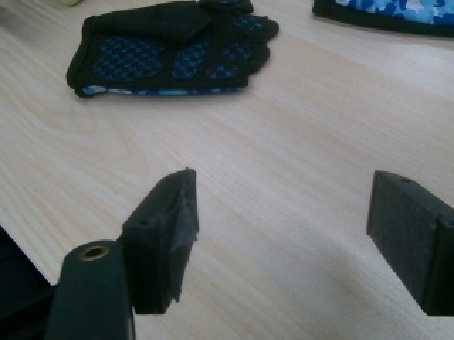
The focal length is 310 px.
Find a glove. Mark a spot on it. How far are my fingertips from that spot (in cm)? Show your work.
Where the fingertips would meet: at (279, 187), depth ≈ 11.2 cm
Glove: at (180, 47), depth ≈ 19.1 cm
Ahead = object depth - fingertip depth = 19.1 - 11.2 = 7.9 cm
Right of the fingertips ≈ -5.5 cm
Down from the fingertips ≈ -8.3 cm
Total distance = √(ahead² + right² + down²) = √(7.9² + (-5.5)² + (-8.3)²) = 12.7 cm
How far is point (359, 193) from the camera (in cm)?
14.2
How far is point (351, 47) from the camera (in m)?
0.19
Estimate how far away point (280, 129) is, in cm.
16.4
